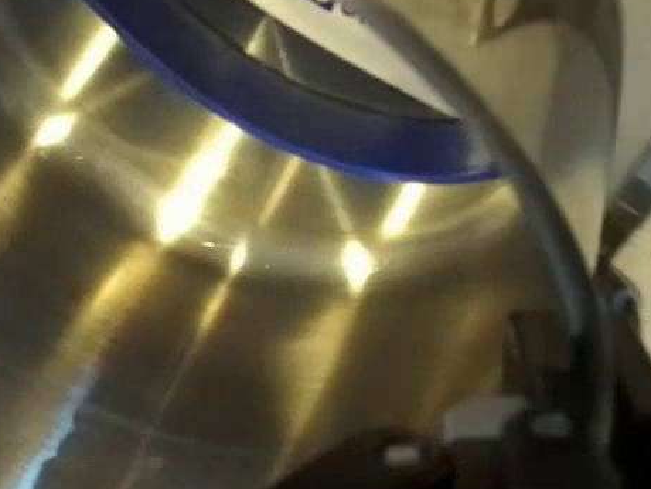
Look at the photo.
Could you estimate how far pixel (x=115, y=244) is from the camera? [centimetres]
24.4 cm.
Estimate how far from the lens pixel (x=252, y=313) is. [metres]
0.245 m.
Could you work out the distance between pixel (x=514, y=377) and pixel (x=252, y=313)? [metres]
0.104 m.
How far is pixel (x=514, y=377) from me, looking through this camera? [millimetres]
152 mm.
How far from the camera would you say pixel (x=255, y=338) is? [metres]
0.242 m.
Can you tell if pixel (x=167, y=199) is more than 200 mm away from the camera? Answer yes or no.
Yes.
